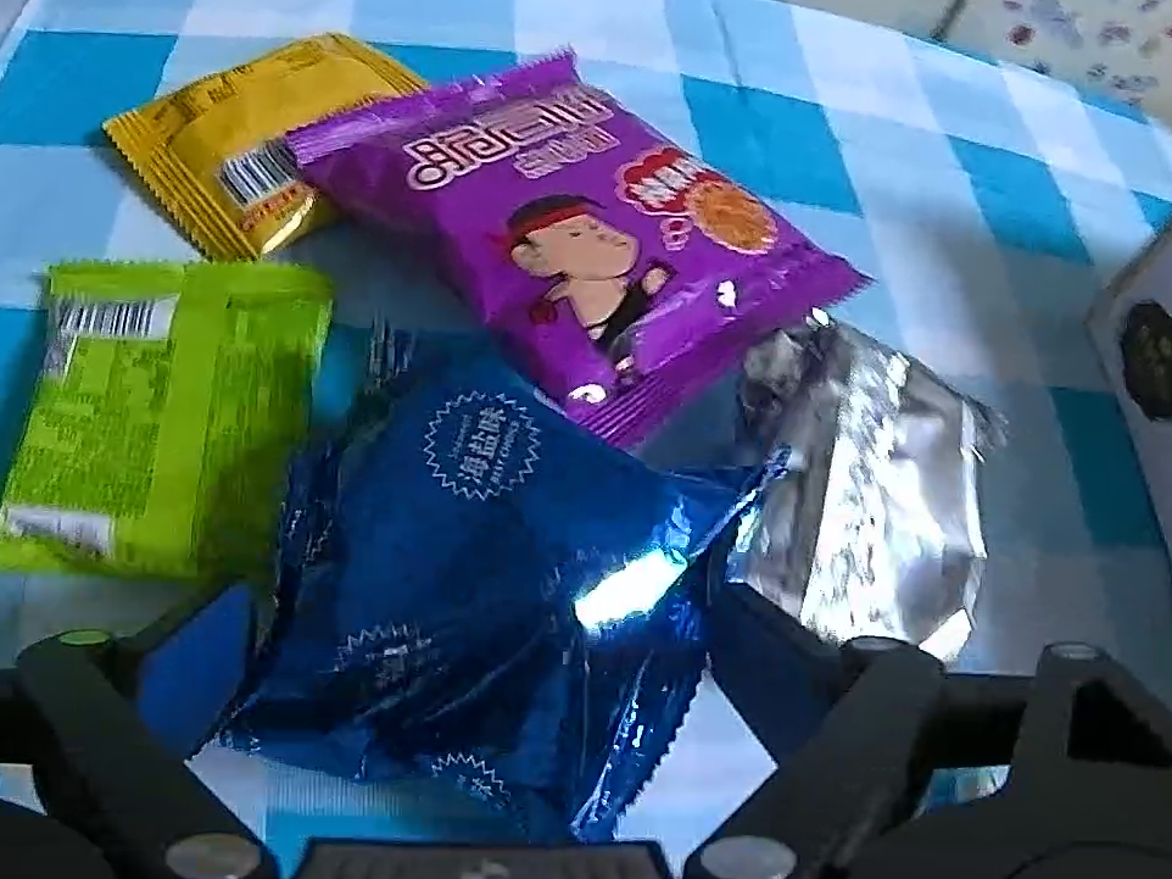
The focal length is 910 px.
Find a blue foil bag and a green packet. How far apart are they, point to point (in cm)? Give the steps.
Blue foil bag: at (485, 601), depth ≈ 13.4 cm
Green packet: at (167, 413), depth ≈ 18.1 cm
Difference in the image plane ≈ 7.1 cm
Depth difference = 18.1 - 13.4 = 4.7 cm
Straight-line distance = sqrt(difference in the image plane^2 + depth difference^2) = sqrt(7.1^2 + 4.7^2) = 8.5 cm
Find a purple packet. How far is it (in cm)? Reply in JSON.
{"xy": [620, 271], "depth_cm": 19.0}
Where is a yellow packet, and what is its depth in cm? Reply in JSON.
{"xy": [207, 144], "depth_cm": 22.0}
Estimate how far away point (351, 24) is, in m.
0.273
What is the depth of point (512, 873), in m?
0.060
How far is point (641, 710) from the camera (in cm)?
13.2
